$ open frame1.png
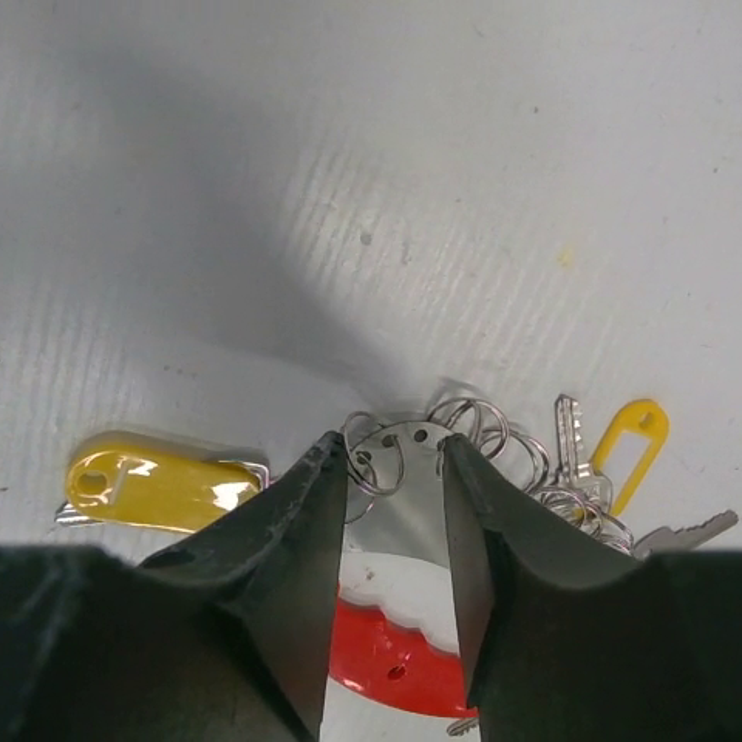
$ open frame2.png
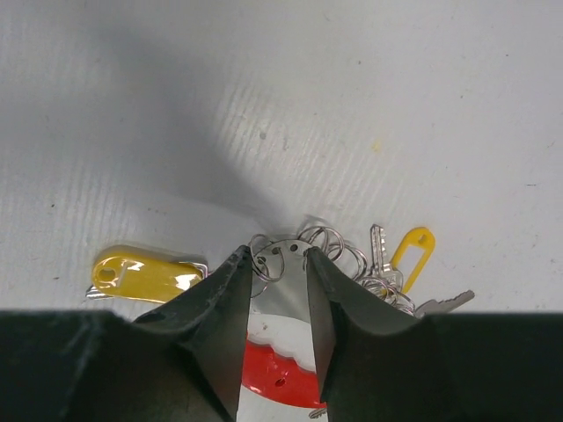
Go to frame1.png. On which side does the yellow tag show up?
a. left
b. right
a
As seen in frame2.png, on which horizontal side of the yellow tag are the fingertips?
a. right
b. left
a
